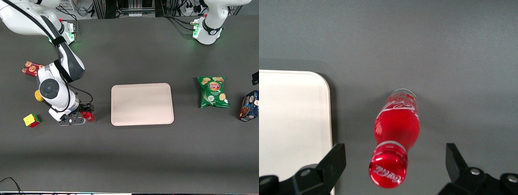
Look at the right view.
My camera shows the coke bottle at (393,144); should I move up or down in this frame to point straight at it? up
